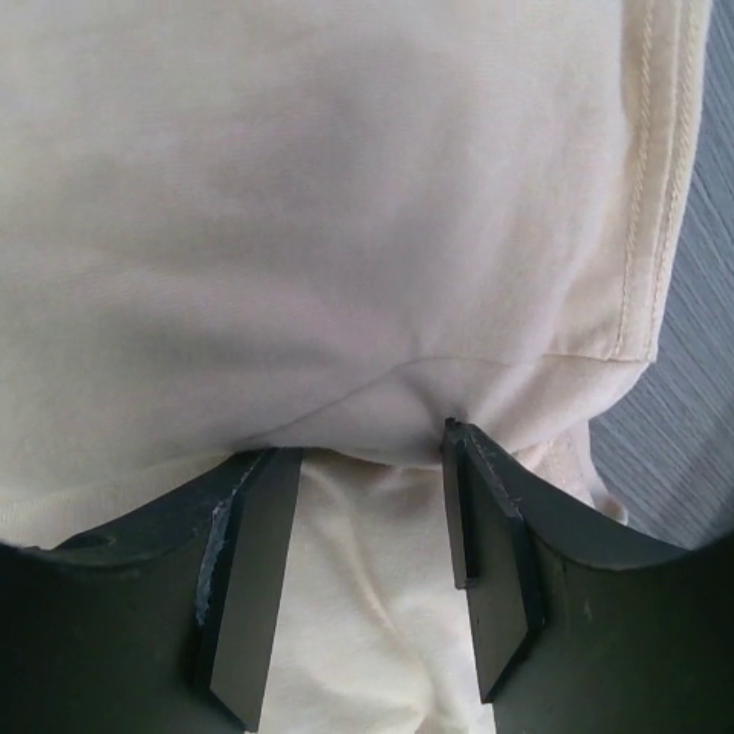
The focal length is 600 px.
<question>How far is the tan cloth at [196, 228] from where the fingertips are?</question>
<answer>About 0.064 meters</answer>
